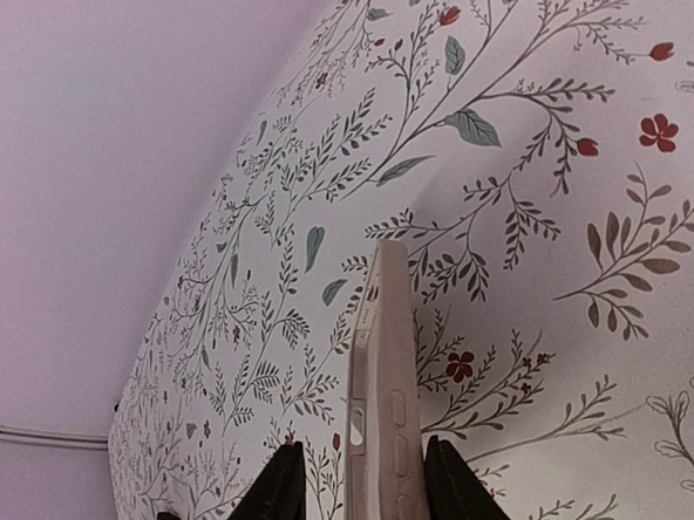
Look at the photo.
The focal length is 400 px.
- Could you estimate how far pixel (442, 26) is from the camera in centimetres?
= 21.3
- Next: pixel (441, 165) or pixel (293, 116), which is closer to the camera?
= pixel (441, 165)
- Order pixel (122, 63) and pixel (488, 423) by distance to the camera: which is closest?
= pixel (488, 423)
